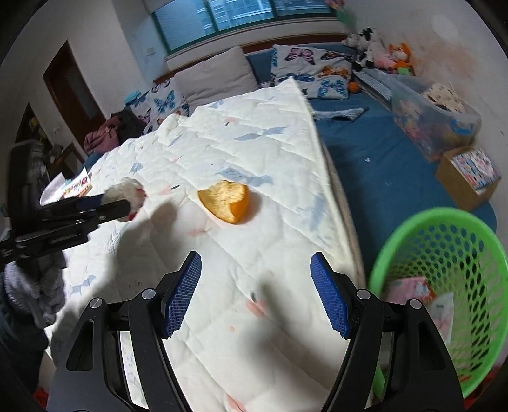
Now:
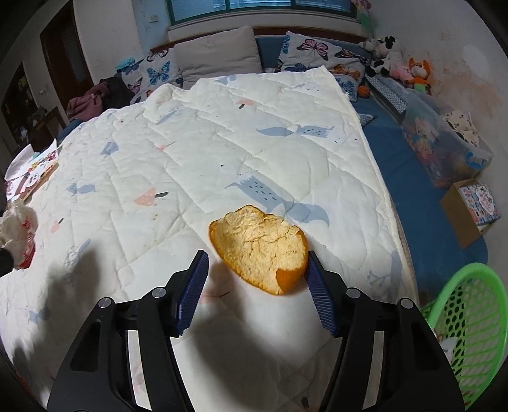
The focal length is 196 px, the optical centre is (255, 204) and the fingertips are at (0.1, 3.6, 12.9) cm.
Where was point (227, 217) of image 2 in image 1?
[210, 188]
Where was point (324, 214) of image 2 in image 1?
[270, 179]
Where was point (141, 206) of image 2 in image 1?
[162, 195]
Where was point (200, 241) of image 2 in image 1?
[198, 206]
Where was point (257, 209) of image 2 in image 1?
[226, 181]
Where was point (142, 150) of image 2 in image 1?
[160, 164]
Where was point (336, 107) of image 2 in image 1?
[293, 109]
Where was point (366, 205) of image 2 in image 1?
[300, 169]
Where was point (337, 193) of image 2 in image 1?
[280, 166]
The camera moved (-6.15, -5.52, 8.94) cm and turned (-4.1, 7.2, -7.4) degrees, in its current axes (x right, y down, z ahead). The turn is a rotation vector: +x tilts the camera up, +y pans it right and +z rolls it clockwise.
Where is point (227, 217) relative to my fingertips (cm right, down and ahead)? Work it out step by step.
In image 1: (210, 188)
Lens distortion: small
Without the rotation = (210, 188) rotated by (4.1, -7.2, 7.4) degrees = (186, 165)
Disparity in y = 165 - 217 = -52 px
Pixels from centre = 165 - 204 = -39 px
Depth = (focal length × move down - pixels from centre × move ahead) / disparity = (196 × (-5.52) - (-39) × 8.94) / (-52) = (-1081.92 - (-348.66)) / (-52) = -733.26 / (-52) = 14.1 cm
Right of the camera = (x - centre x) × depth / focal length = (227 - 255) × 14.1 / 196 = -2.0 cm
Down from the camera = (y - centre y) × depth / focal length = (217 - 204) × 14.1 / 196 = 0.9 cm
From the fingertips = (right, down, depth) - fingertips = (-2.0, 0.9, 14.1) - (0.1, 3.6, 12.9) = (-2.1, -2.7, 1.2) cm
Would closing now pinch that exact spot? no
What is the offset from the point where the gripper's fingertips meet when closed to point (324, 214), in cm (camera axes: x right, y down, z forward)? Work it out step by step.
In image 1: (270, 179)
Lens distortion: small
Without the rotation = (270, 179) rotated by (4.1, -7.2, 7.4) degrees = (249, 165)
Disparity in x = 249 - 324 = -75 px
Pixels from centre = 249 - 255 = -6 px
Depth = (focal length × move right - pixels from centre × move ahead) / disparity = (196 × (-6.15) - (-6) × 8.94) / (-75) = (-1205.4 - (-53.64)) / (-75) = -1151.76 / (-75) = 15.4 cm
Right of the camera = (x - centre x) × depth / focal length = (324 - 255) × 15.4 / 196 = 5.4 cm
Down from the camera = (y - centre y) × depth / focal length = (214 - 204) × 15.4 / 196 = 0.8 cm
From the fingertips = (right, down, depth) - fingertips = (5.4, 0.8, 15.4) - (0.1, 3.6, 12.9) = (5.3, -2.8, 2.5) cm
Would closing now pinch that exact spot? no
